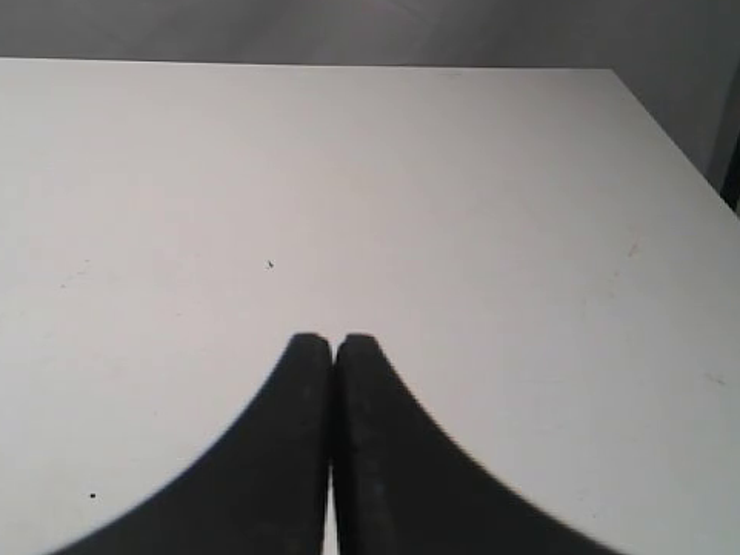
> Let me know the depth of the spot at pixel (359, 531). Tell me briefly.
Close to 2.9 inches.
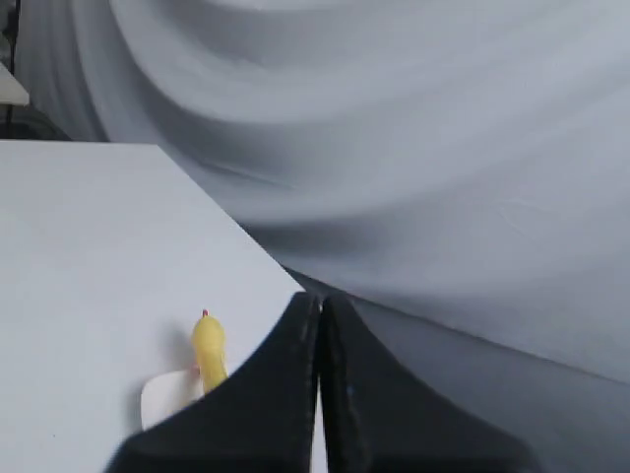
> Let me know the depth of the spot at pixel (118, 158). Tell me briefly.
Close to 37.3 inches.
